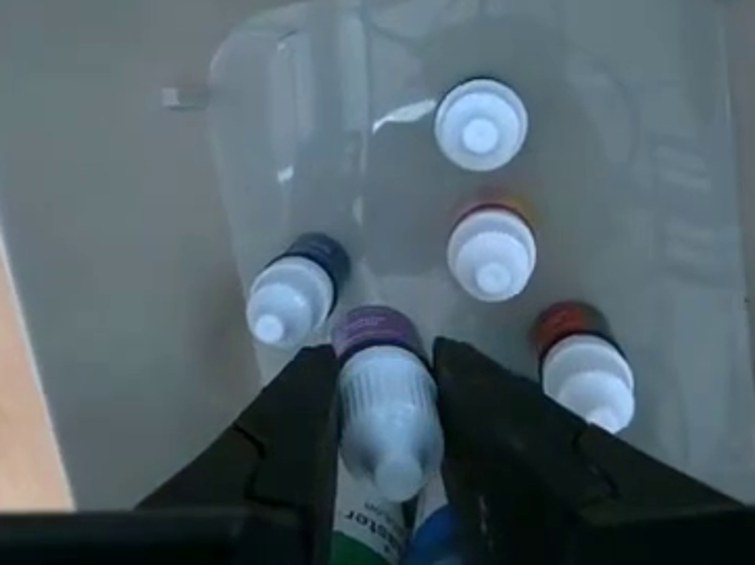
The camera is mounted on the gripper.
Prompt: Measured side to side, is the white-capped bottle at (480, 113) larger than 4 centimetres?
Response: No.

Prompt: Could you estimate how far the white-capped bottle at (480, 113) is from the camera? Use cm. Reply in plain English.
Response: The range from the camera to the white-capped bottle at (480, 113) is 12.9 centimetres.

